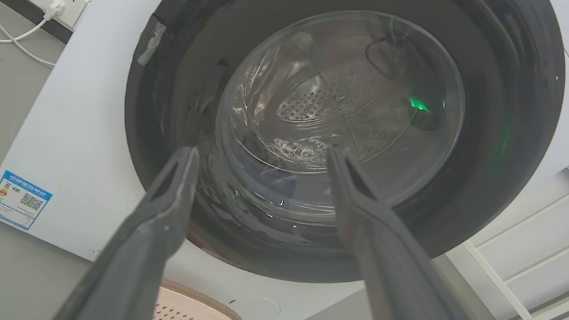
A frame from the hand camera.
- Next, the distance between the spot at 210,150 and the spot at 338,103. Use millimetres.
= 182
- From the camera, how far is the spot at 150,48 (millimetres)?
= 309
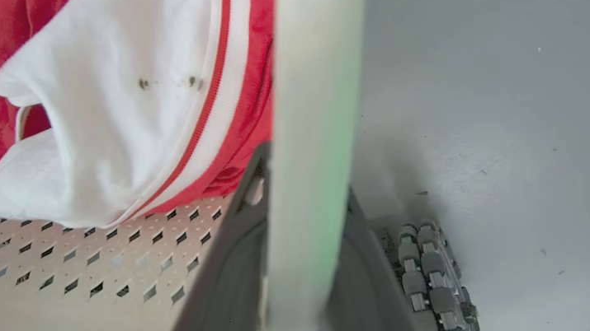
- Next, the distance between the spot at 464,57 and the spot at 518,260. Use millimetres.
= 230
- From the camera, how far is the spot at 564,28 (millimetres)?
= 402
